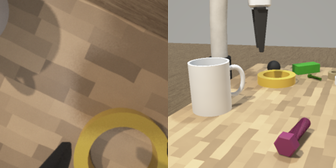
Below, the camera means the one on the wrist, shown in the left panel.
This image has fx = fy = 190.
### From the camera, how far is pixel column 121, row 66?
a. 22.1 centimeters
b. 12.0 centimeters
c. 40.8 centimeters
a

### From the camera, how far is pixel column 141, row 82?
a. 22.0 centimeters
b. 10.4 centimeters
a

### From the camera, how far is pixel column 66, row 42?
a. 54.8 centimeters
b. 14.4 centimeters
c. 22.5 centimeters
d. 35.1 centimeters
c

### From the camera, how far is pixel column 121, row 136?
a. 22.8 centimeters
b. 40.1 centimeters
a

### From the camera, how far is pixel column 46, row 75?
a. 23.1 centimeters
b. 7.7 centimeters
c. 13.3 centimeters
a

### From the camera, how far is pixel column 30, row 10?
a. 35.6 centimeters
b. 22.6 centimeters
b

